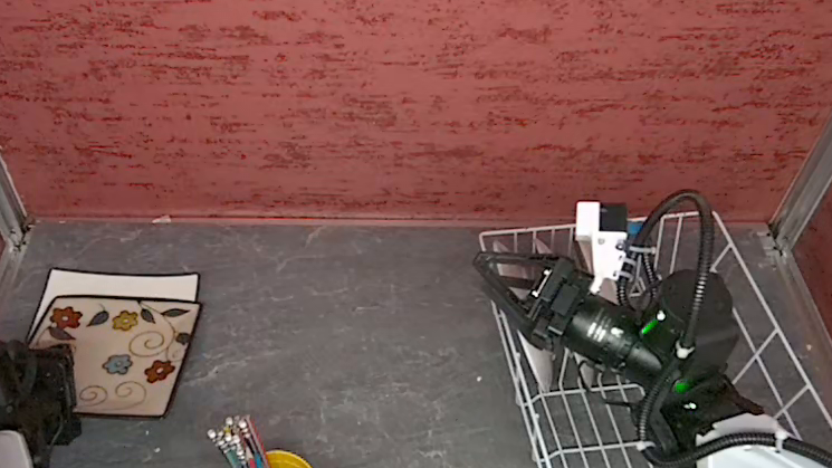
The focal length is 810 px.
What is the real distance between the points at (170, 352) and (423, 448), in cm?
34.9
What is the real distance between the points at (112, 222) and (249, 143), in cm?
26.6
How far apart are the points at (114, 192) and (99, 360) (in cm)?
31.4
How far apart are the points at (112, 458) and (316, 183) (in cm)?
50.0
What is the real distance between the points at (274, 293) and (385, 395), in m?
0.235
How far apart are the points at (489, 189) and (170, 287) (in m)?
0.499
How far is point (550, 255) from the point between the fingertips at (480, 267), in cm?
8.8
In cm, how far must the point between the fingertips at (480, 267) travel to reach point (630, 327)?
15.0
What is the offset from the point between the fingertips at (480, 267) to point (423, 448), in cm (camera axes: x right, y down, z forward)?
-4.0, 21.5, 21.8
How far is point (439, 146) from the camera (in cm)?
116.7
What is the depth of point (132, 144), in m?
1.169
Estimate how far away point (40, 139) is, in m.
1.168
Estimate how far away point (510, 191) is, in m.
1.242
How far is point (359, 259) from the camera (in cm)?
121.5
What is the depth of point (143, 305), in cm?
111.1
